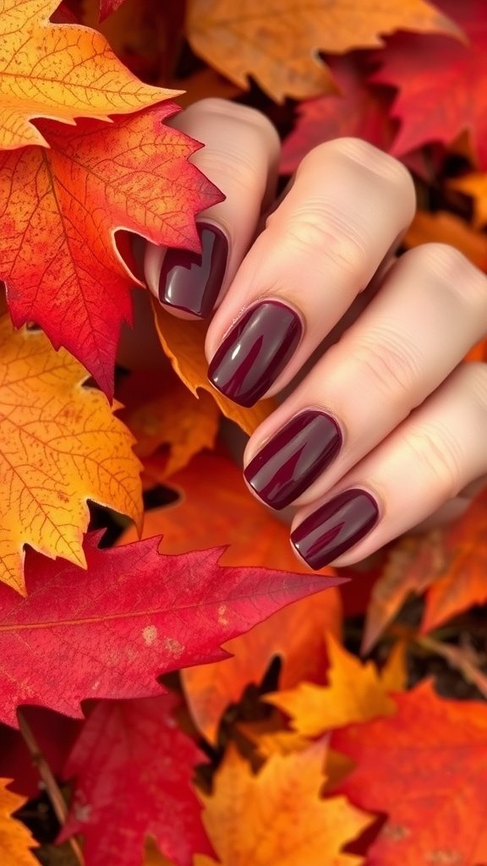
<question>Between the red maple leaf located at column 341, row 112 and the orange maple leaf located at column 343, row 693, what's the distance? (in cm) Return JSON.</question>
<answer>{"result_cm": 10.3}</answer>
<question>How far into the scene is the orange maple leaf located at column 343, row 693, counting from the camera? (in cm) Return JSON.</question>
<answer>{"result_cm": 20.2}</answer>
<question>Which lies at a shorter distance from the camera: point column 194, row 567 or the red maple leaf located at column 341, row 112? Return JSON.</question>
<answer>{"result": "point column 194, row 567"}</answer>
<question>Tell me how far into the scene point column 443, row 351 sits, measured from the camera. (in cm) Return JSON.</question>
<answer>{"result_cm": 16.6}</answer>
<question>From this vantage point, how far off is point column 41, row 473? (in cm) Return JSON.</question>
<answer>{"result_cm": 15.3}</answer>
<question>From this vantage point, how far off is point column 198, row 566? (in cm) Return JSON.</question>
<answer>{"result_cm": 14.8}</answer>
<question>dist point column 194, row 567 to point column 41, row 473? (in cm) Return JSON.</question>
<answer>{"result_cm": 2.4}</answer>
